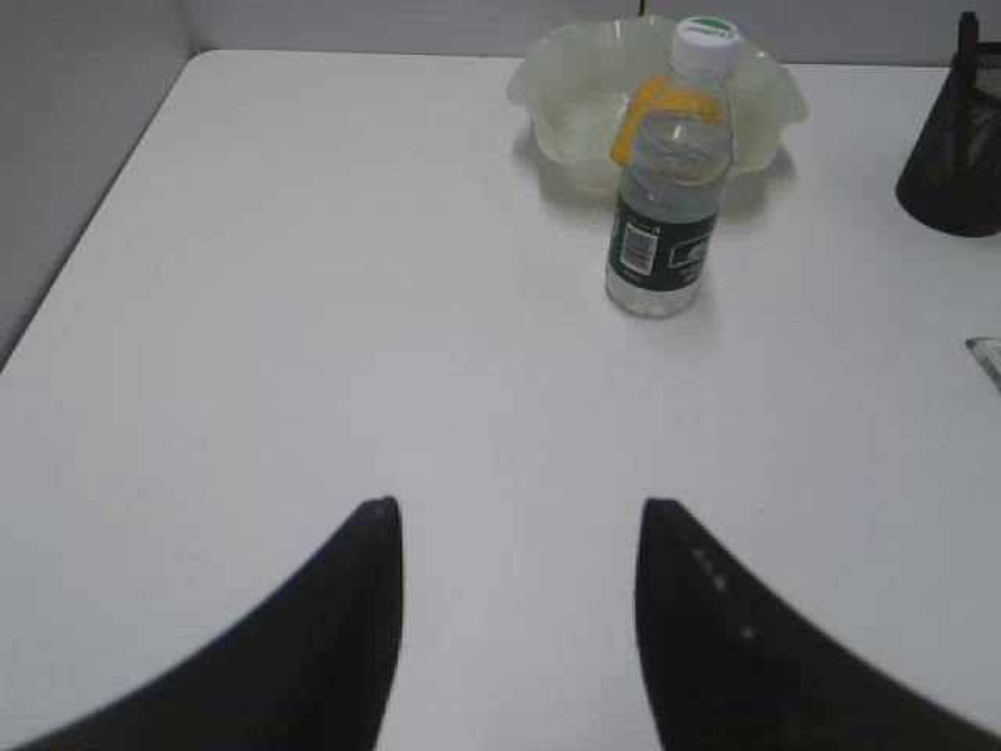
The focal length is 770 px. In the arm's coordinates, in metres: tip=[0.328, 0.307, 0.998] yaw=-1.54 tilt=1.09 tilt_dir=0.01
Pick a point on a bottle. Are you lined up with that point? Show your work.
Bottle: pixel (670, 204)
Where the gripper would land if it went straight down: below the picture
Gap right in the picture ≈ 0.092 m
Gap up in the picture ≈ 0.281 m
Picture right, in the arm's axes = (cos(yaw), sin(yaw)) = (cos(-1.54), sin(-1.54)) = (0.031, -1.000)
Picture up, in the arm's axes = (-sin(yaw), cos(yaw)) = (1.000, 0.031)
Move = gap right · picture right + gap up · picture up = 0.092 · (0.031, -1.000) + 0.281 · (1.000, 0.031) = (0.284, -0.083) m
Target = tip + move = (0.328, 0.307) + (0.284, -0.083) = (0.612, 0.224) m
Length of the move = √(0.284² + (-0.083)²) = 0.296 m
Lined up (within 0.02 m)? 0.296 ≥ 0.02, so no
